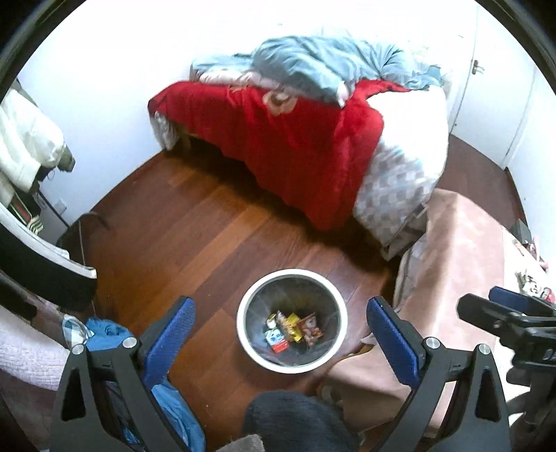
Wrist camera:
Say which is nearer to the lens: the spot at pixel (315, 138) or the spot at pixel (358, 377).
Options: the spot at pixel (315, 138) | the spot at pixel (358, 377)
the spot at pixel (358, 377)
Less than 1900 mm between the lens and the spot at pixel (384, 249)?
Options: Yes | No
Yes
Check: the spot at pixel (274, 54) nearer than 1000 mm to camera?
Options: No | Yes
Yes
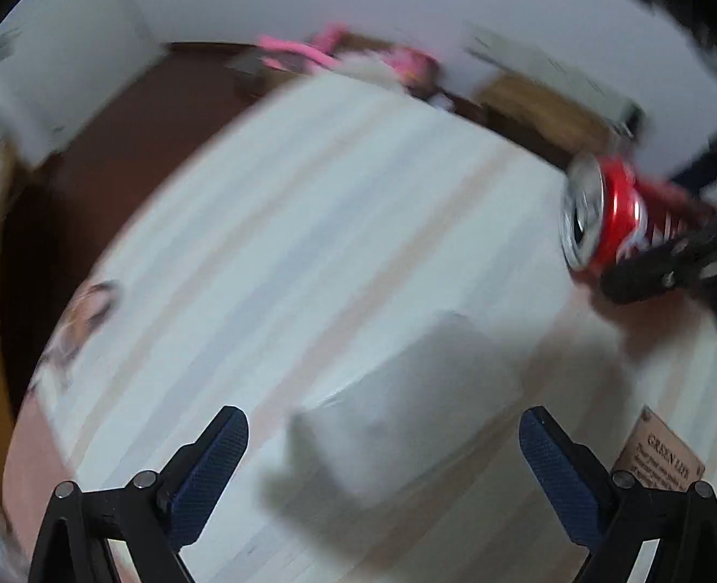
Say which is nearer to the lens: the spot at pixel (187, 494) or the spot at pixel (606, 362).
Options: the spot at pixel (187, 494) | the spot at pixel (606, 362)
the spot at pixel (187, 494)
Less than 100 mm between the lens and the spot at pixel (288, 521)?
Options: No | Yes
No
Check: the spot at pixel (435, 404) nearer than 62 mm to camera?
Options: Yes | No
No
